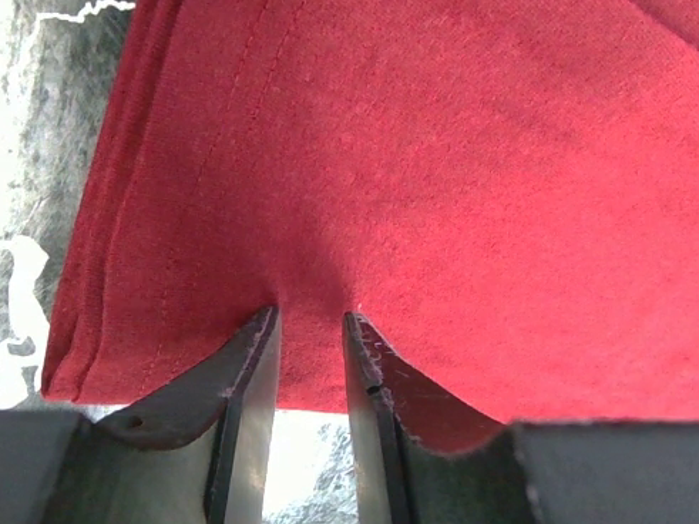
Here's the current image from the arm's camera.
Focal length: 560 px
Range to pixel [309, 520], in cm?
The camera is 21.5cm from pixel [309, 520].

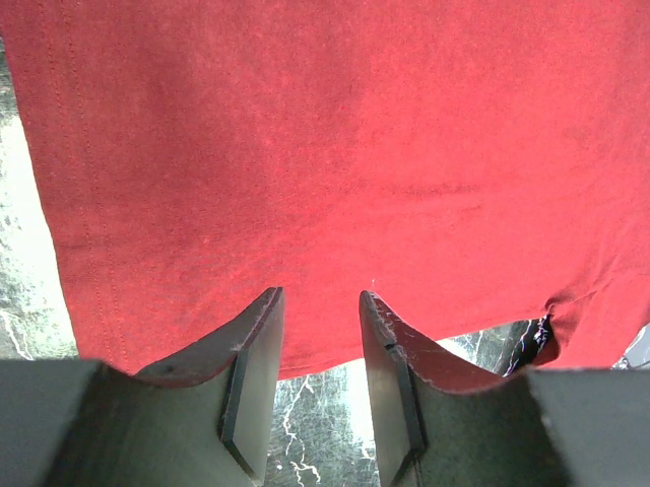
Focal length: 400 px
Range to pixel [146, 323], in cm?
The camera is 20.4cm from pixel [146, 323].

